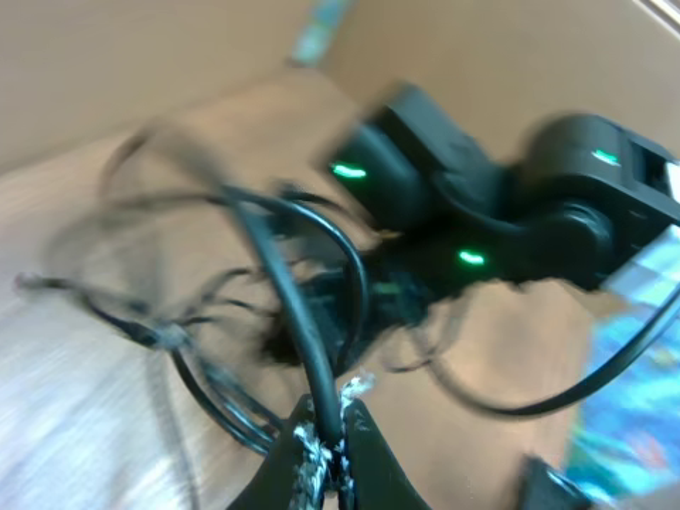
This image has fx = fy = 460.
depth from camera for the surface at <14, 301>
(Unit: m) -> roughly 0.471 m
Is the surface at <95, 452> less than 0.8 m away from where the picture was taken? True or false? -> true
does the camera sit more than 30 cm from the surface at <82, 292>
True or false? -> true
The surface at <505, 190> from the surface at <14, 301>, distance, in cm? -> roughly 48.6 cm
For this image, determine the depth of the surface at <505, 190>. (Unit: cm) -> roughly 26.2 cm
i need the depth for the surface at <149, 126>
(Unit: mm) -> roughly 682 mm
